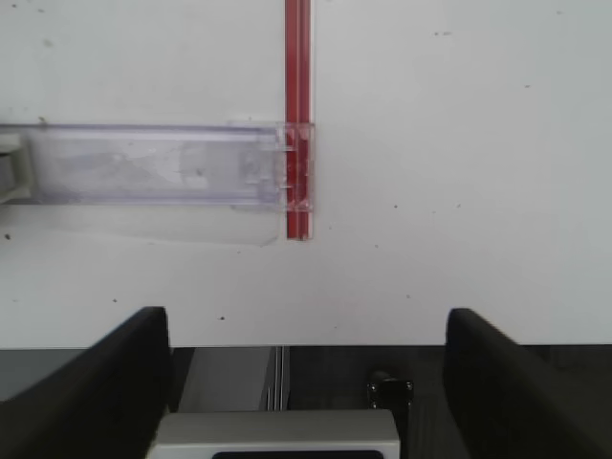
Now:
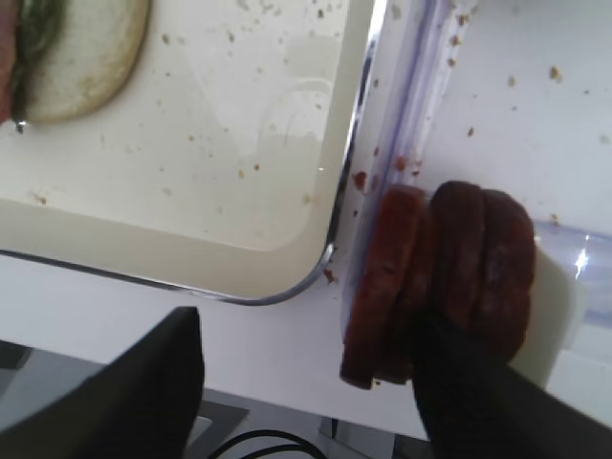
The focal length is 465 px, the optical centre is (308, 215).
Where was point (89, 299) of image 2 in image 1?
out of view
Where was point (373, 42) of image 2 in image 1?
out of view
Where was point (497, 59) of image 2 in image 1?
out of view
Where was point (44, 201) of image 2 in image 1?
out of view
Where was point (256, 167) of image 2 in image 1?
out of view
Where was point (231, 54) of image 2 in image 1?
out of view
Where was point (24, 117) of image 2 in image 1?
out of view
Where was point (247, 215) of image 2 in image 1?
out of view
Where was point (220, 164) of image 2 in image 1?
out of view
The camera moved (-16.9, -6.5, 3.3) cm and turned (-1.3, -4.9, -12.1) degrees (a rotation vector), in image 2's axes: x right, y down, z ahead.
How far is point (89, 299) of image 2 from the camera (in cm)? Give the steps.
In image 1: out of view, so can't triangulate
Depth ≈ 19.8 cm
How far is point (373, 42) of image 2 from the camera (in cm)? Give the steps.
In image 1: out of view, so can't triangulate
Depth ≈ 13.4 cm
